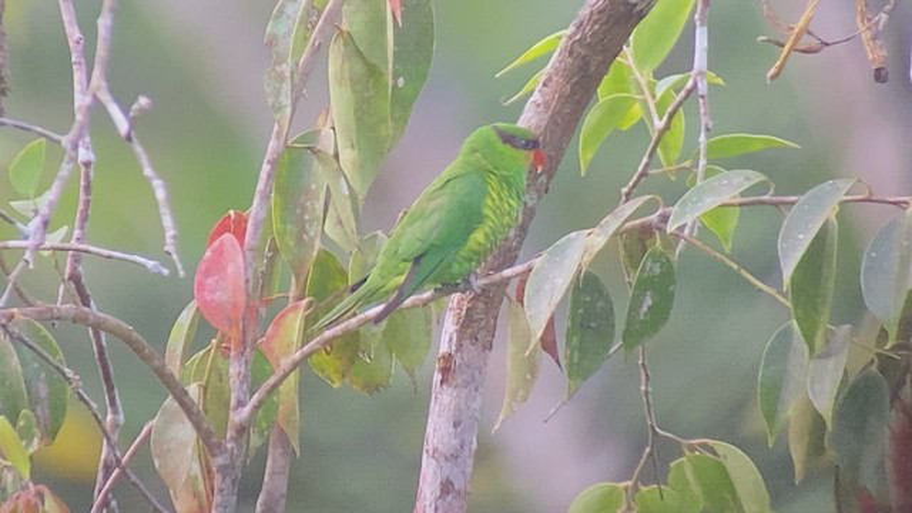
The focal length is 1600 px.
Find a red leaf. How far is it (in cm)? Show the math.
Pixel: (223, 285)
Edge pixels: (221, 235), (225, 335)
Span in pixels = sqrt((225 - 221)^2 + (335 - 235)^2) = 100 px
Actual span: about 5.3 cm
Distance = focal length * actual span / span in pixels = 1600 * 5.3 / 100 = 84.8 cm
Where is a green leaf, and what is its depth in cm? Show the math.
Pixel: (358, 111)
Edge pixels: (348, 33), (362, 200)
Span in pixels = sqrt((362 - 348)^2 + (200 - 33)^2) = 168 px
Actual span: about 9.1 cm
Distance = focal length * actual span / span in pixels = 1600 * 9.1 / 168 = 86.7 cm
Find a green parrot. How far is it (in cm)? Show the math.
Pixel: (452, 220)
Edge pixels: (321, 328), (535, 134)
Span in pixels = sqrt((535 - 321)^2 + (328 - 134)^2) = 289 px
Actual span: about 17.0 cm
Distance = focal length * actual span / span in pixels = 1600 * 17.0 / 289 = 94.1 cm
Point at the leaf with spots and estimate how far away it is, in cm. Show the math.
Pixel: (587, 329)
Edge pixels: (570, 396), (594, 274)
Span in pixels = sqrt((594 - 570)^2 + (396 - 274)^2) = 124 px
Actual span: about 6.7 cm
Distance = focal length * actual span / span in pixels = 1600 * 6.7 / 124 = 86.5 cm
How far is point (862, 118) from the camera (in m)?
1.165
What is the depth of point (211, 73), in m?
1.197
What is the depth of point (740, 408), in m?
1.190
